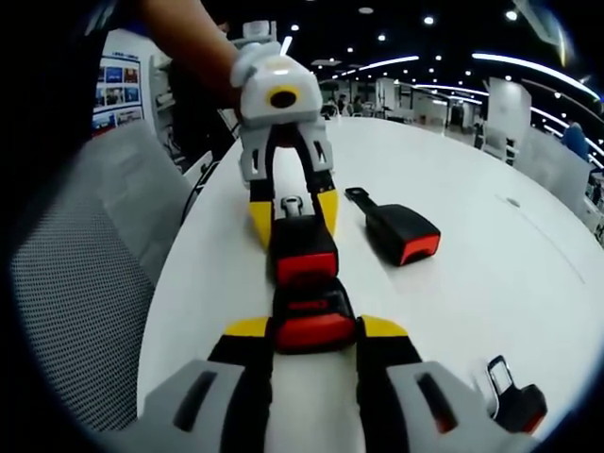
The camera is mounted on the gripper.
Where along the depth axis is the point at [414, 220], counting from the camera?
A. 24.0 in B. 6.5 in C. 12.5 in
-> B
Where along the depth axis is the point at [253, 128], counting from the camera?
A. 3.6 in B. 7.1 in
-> B
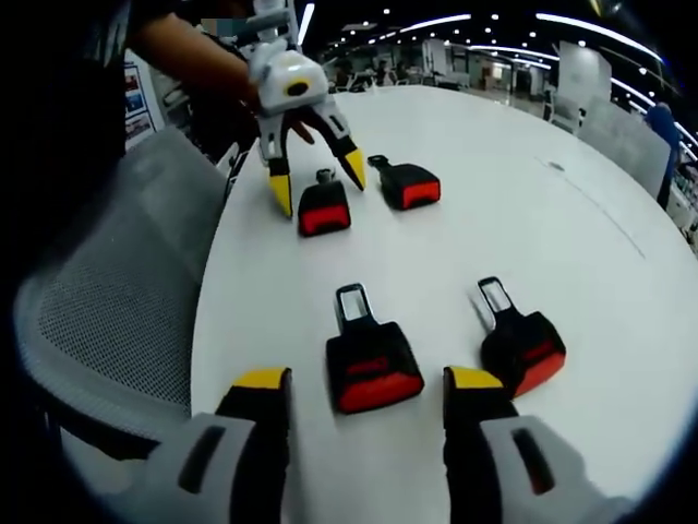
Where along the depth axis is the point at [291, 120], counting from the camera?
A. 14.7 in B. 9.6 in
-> B
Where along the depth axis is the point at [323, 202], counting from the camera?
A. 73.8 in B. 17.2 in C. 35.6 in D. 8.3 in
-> D
